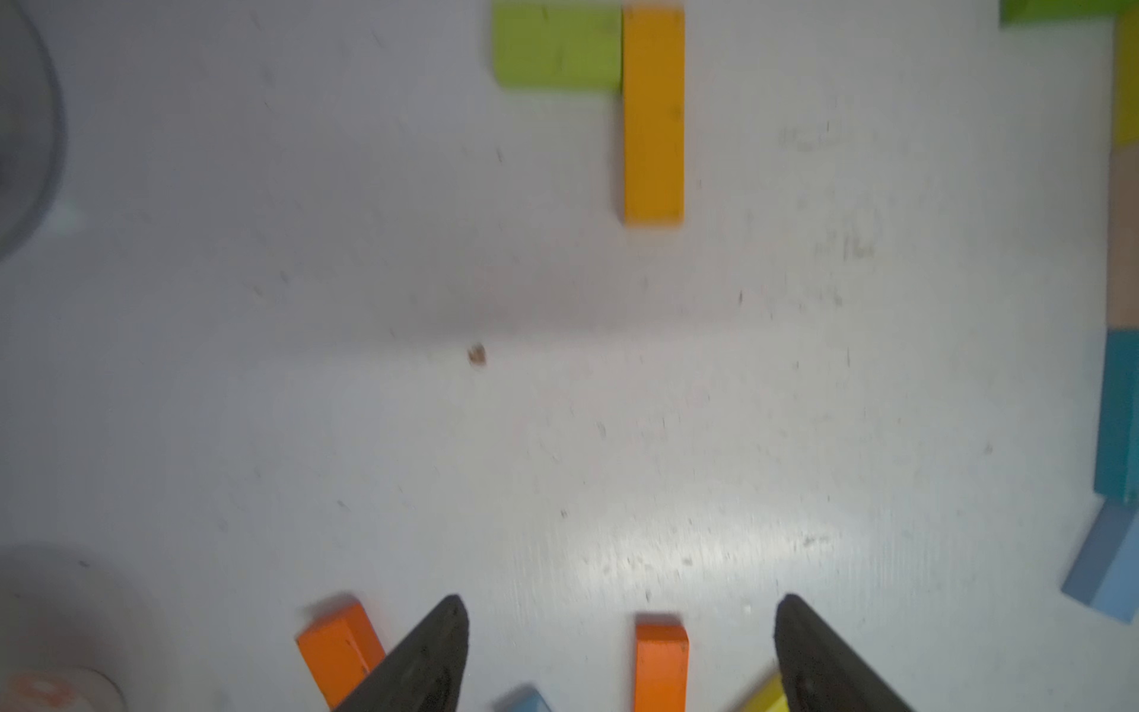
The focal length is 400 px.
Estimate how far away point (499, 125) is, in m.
0.20
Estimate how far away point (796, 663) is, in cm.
7.9
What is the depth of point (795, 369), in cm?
21.7
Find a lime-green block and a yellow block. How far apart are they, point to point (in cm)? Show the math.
Lime-green block: pixel (555, 43), depth ≈ 18.8 cm
Yellow block: pixel (654, 25), depth ≈ 18.6 cm
Difference across the image ≈ 4.7 cm
Depth difference = 18.8 − 18.6 = 0.2 cm
Straight-line distance = √(difference across the image² + depth difference²) = √(4.7² + 0.2²) = 4.7 cm
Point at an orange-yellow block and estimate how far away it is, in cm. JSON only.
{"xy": [341, 648], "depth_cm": 21.3}
